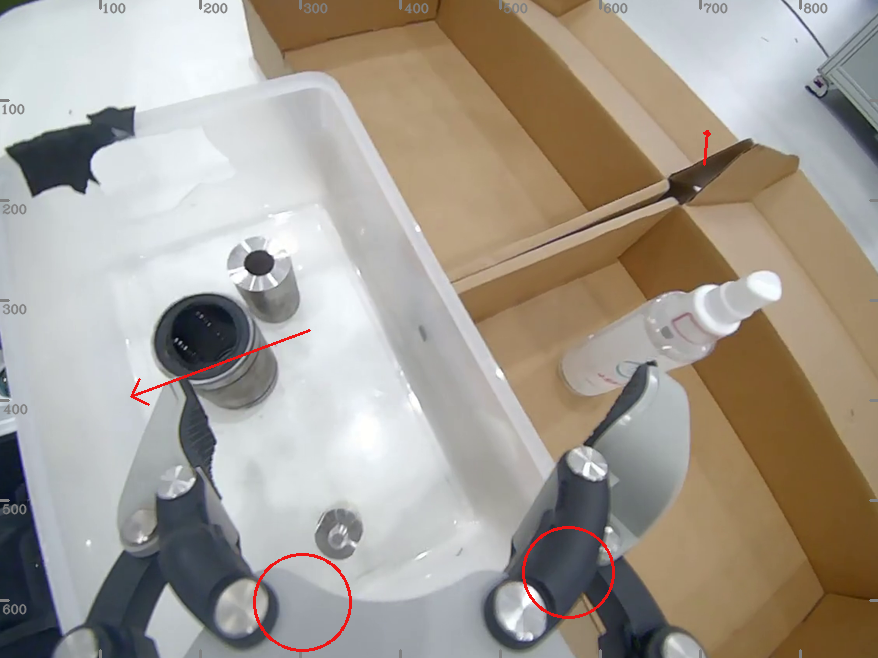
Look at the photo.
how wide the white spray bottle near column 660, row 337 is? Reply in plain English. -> About 39mm.
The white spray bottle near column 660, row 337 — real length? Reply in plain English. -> It's about 135mm long.
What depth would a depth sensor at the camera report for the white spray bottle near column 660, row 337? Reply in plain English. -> Roughly 186mm.
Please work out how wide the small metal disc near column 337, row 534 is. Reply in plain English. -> Somewhere near 22mm.
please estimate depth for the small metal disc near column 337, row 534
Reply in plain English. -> It's roughly 182mm from the lens.
